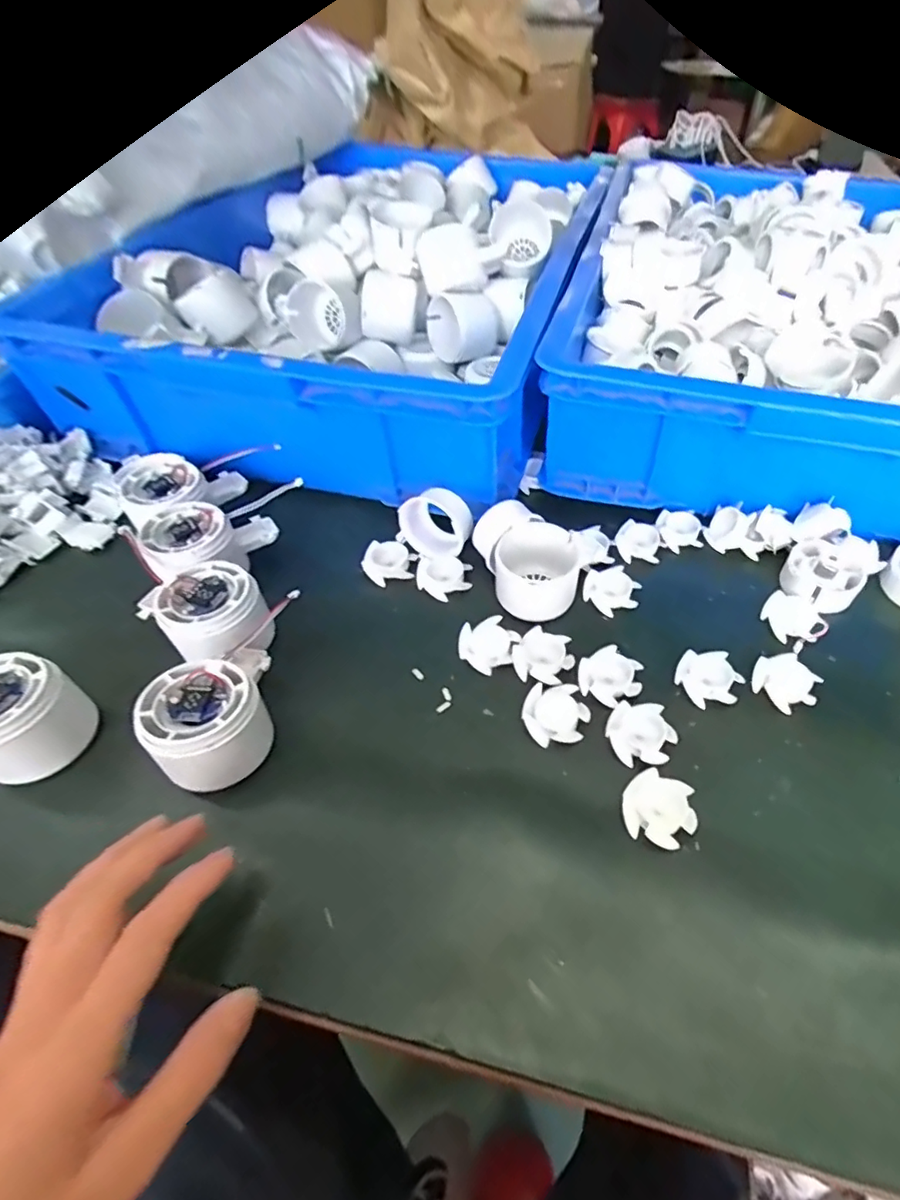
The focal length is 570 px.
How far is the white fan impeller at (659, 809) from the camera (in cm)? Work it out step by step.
Edge pixels: (656, 768), (656, 847)
Actual size: about 4.4 cm
Apparent size = 847 - 768 = 79 px
Depth = focal length * actual size / apparent size = 570 * 4.4 / 79 = 31.7 cm
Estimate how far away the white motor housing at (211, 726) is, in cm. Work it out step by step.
Edge pixels: (132, 726), (273, 726)
Actual size: about 7.9 cm
Apparent size = 273 - 132 = 141 px
Depth = focal length * actual size / apparent size = 570 * 7.9 / 141 = 31.9 cm
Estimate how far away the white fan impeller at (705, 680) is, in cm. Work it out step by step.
Edge pixels: (674, 680), (744, 680)
Actual size: about 4.6 cm
Apparent size = 744 - 674 = 70 px
Depth = focal length * actual size / apparent size = 570 * 4.6 / 70 = 37.5 cm
